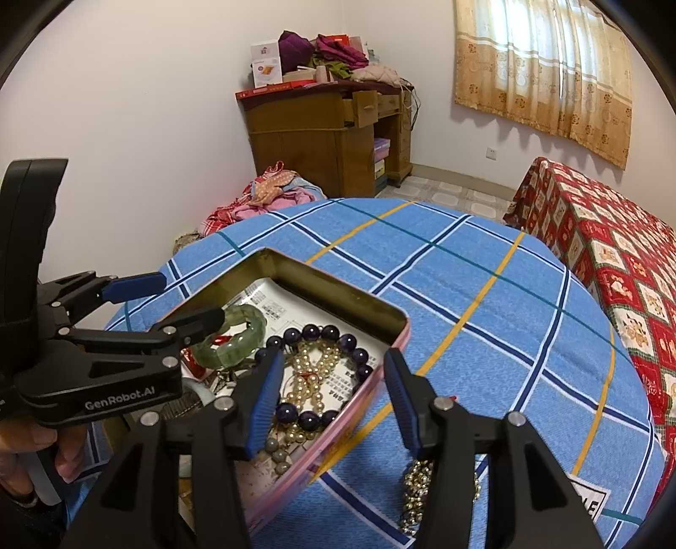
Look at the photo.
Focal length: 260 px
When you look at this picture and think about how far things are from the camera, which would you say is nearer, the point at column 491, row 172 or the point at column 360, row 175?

the point at column 360, row 175

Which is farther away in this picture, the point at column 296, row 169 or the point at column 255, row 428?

the point at column 296, row 169

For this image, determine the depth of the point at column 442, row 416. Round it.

3 inches

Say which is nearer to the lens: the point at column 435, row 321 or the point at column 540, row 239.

the point at column 435, row 321

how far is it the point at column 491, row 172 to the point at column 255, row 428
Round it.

88 inches

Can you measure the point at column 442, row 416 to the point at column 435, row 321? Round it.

6 inches

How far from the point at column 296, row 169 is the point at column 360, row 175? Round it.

13 inches

